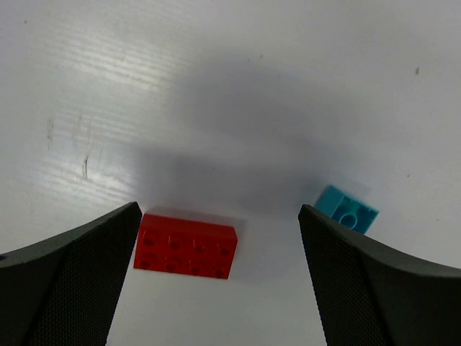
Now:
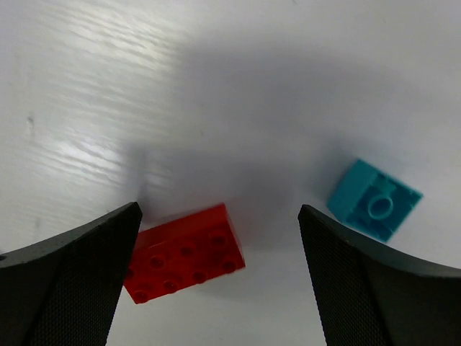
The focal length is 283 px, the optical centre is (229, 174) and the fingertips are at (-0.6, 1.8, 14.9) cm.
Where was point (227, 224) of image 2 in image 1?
[235, 242]
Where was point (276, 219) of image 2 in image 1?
[269, 231]
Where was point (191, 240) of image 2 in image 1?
[200, 240]
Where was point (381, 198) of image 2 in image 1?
[348, 215]
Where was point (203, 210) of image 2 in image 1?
[213, 224]
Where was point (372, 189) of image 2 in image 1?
[341, 209]
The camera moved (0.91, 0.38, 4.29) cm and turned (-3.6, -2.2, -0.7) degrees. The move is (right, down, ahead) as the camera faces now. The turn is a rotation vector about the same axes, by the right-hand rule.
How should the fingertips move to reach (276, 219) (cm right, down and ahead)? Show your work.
Match in image 1: (269, 231)
Lens distortion: small
With the camera's turn undone = (269, 231) rotated by (3.6, 2.2, 0.7) degrees = (279, 214)
Disparity in y = 214 - 219 = -5 px, too small to triangulate
Depth by eye: about 15.6 cm
Right of the camera = (x - centre x) * depth / focal length = (276 - 229) * 15.6 / 283 = 2.6 cm
Down from the camera = (y - centre y) * depth / focal length = (219 - 174) * 15.6 / 283 = 2.5 cm
From the fingertips = (right, down, depth) - fingertips = (2.6, 2.5, 15.6) - (-0.6, 1.8, 14.9) = (3.2, 0.7, 0.7) cm
Between the fingers? maybe
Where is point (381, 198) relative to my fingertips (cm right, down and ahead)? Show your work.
Match in image 1: (348, 215)
Lens distortion: small
With the camera's turn undone = (348, 215) rotated by (3.6, 2.2, 0.7) degrees = (360, 199)
Disparity in x = 360 - 381 = -21 px
Pixels from centre = 360 - 229 = 131 px
Depth = (focal length * move right - pixels from centre * move ahead) / disparity = (283 * 0.91 - 131 * 4.29) / (-21) = (257.53 - 561.99) / (-21) = -304.46 / (-21) = 14.5 cm
Right of the camera = (x - centre x) * depth / focal length = (381 - 229) * 14.5 / 283 = 7.8 cm
Down from the camera = (y - centre y) * depth / focal length = (198 - 174) * 14.5 / 283 = 1.2 cm
From the fingertips = (right, down, depth) - fingertips = (7.8, 1.2, 14.5) - (-0.6, 1.8, 14.9) = (8.4, -0.6, -0.4) cm
Between the fingers? no
